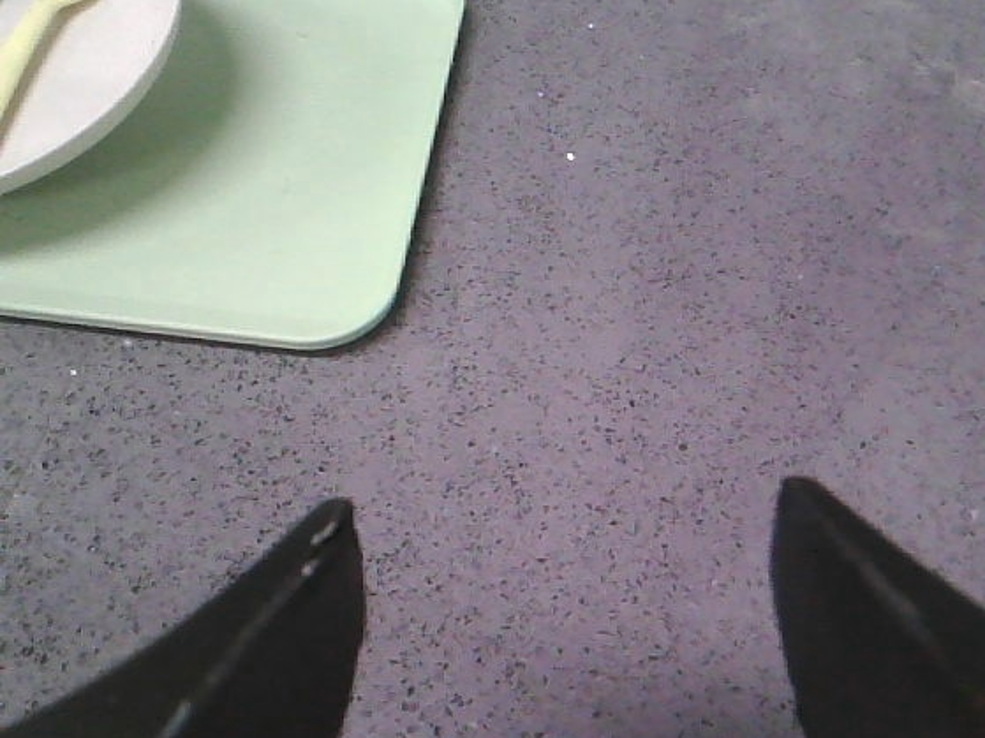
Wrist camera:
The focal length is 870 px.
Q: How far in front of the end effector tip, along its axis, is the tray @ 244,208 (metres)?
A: About 0.284 metres.
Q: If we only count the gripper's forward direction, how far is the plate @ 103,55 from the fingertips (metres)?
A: About 0.353 metres.
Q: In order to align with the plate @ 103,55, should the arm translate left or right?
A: Left.
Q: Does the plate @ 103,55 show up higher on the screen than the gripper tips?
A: Yes.
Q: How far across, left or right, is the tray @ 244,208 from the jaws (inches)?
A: 5.7 inches left.
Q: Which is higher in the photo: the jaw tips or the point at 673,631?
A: The jaw tips.
